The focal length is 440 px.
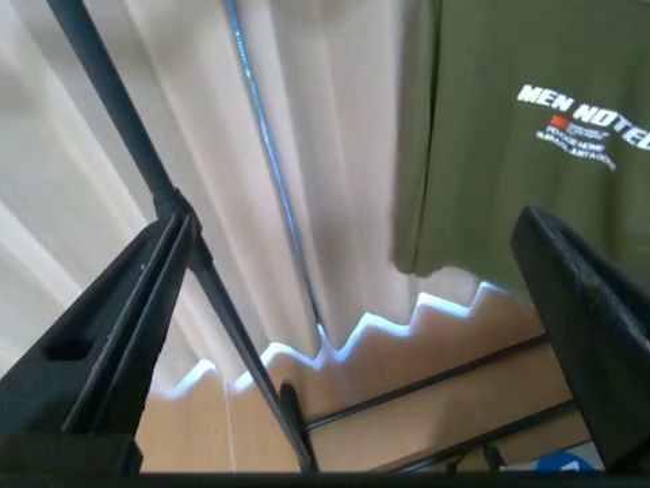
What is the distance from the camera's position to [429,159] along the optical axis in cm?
50.7

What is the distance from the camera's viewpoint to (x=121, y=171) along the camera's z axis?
58.8cm

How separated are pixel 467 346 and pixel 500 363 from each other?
8.6 cm

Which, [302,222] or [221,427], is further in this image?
[221,427]

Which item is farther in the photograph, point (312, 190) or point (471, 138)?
point (312, 190)

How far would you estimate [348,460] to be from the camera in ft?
3.29

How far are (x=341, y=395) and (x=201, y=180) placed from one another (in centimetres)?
68.7

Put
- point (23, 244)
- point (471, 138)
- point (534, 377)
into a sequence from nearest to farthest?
point (471, 138)
point (23, 244)
point (534, 377)

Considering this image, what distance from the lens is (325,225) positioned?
753 millimetres

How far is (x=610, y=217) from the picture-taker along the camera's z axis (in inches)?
18.37

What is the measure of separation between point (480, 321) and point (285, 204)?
0.73 metres

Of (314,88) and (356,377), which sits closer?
(314,88)

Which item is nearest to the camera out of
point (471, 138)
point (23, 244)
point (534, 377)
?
point (471, 138)

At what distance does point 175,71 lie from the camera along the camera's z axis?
0.51 metres

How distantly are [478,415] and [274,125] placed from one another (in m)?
0.83

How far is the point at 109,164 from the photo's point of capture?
22.56 inches

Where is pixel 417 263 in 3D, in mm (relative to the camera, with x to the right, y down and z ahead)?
(144, 31, 694)

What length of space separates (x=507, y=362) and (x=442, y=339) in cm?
16.3

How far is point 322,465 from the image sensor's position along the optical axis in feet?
3.29

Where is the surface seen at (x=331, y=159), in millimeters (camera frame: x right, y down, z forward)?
(8, -127, 662)

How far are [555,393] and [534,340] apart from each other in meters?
0.13

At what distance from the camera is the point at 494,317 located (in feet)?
3.82

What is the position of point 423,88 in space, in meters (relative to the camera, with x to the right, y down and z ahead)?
(0.099, -0.157, 0.446)
